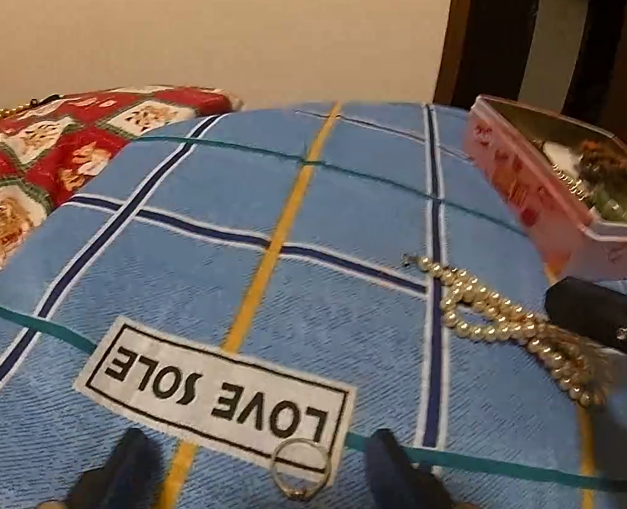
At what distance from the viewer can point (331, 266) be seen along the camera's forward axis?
173 millimetres

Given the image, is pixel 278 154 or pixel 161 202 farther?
pixel 278 154

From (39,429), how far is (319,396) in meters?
0.097

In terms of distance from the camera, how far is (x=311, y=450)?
0.357ft

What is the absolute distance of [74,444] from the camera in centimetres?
8.9

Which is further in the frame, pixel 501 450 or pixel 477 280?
pixel 477 280

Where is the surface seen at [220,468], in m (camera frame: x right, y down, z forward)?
(-0.027, 0.064, 0.099)

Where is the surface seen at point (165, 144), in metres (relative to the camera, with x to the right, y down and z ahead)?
(-0.093, -0.077, 0.231)

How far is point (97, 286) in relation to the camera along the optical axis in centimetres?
14.0

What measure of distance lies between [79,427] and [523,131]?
380mm

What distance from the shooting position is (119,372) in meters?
0.116

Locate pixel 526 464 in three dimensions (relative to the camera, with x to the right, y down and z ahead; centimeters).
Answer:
(8.3, 7.1, 10.9)

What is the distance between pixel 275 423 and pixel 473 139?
0.850ft

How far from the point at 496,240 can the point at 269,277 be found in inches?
5.42

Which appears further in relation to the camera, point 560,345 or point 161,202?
point 161,202

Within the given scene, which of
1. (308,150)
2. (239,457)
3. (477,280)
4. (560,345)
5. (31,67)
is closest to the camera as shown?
(239,457)

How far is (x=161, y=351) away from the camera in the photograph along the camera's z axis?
0.127m

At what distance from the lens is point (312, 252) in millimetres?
178

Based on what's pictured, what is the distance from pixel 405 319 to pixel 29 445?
0.150 meters

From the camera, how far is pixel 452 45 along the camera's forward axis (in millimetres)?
1070

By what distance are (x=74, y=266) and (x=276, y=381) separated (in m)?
0.104

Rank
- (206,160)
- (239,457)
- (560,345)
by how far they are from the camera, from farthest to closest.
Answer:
(206,160), (560,345), (239,457)

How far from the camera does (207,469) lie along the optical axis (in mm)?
98
